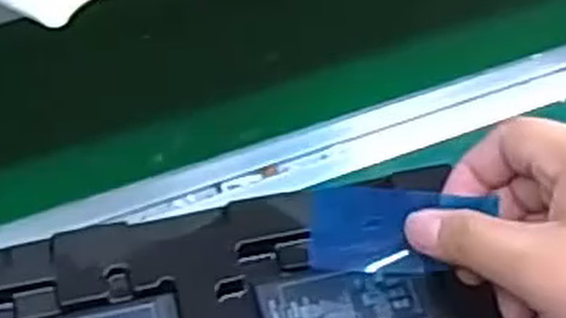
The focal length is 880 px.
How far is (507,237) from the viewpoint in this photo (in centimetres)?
30.4

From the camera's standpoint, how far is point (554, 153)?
0.31m

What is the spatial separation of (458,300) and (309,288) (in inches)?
2.49

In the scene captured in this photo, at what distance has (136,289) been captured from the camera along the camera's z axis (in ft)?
1.18

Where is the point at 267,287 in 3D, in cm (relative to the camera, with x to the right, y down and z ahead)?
(-0.6, 5.4, 37.1)

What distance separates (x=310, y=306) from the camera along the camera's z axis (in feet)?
1.20

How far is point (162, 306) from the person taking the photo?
1.170 ft

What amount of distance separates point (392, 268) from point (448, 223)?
0.210ft

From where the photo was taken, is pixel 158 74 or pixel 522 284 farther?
pixel 158 74

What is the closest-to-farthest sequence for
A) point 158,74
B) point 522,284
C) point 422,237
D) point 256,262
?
point 522,284
point 422,237
point 256,262
point 158,74

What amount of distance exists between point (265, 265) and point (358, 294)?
4.1 centimetres

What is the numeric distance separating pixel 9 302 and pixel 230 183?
0.24 meters

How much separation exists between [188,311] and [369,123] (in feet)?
1.04

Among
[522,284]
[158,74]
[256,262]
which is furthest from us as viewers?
[158,74]

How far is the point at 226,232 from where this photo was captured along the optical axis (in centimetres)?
37.8

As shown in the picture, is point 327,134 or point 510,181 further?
point 327,134

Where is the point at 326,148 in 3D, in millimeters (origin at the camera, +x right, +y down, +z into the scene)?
(30, -7, 618)

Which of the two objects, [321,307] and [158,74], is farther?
[158,74]

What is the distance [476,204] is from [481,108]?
313mm

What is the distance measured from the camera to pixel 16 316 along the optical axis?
349mm

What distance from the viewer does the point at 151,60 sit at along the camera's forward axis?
0.70 m

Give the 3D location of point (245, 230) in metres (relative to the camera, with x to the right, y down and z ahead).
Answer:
(-0.016, 0.031, 0.381)

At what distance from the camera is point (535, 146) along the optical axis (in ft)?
1.04
